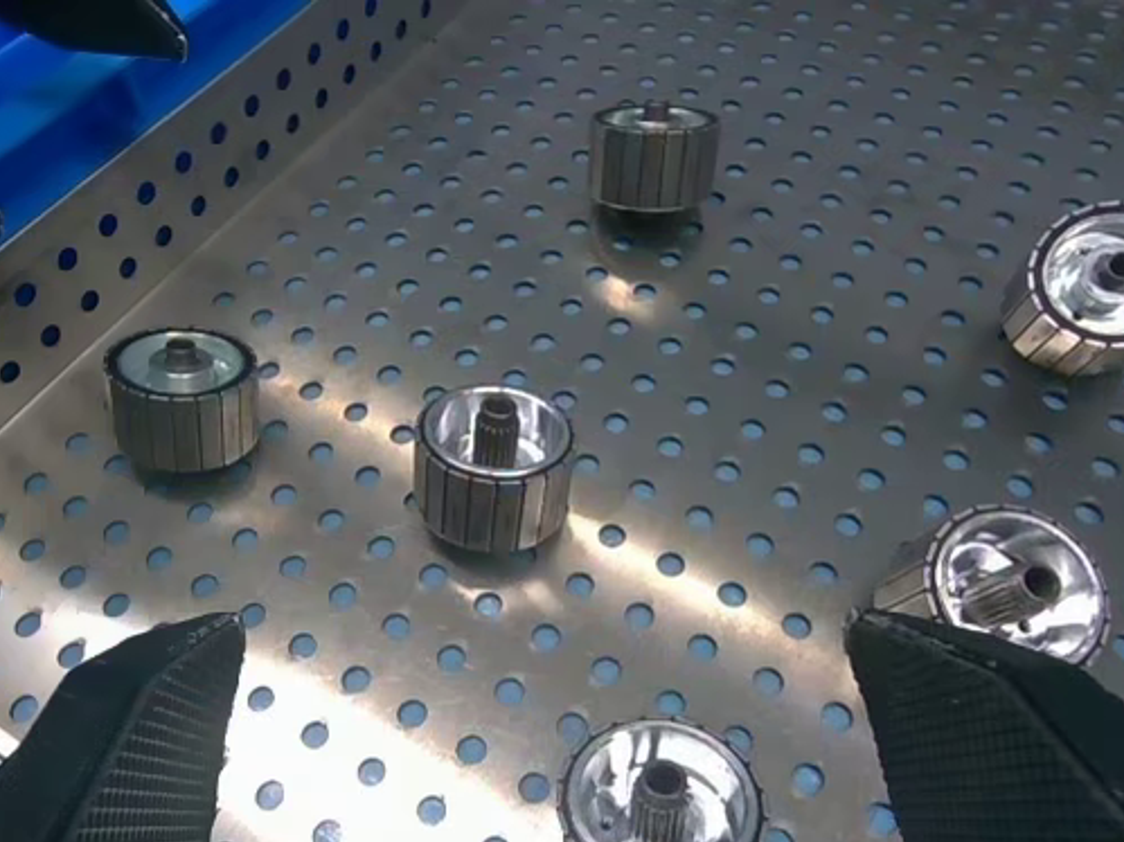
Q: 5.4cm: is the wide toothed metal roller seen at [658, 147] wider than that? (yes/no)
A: no
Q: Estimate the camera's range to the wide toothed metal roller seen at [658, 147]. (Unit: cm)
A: 26.7cm
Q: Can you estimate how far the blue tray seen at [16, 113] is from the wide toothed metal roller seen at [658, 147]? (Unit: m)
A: 0.179m
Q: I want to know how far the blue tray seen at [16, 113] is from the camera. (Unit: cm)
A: 23.2cm
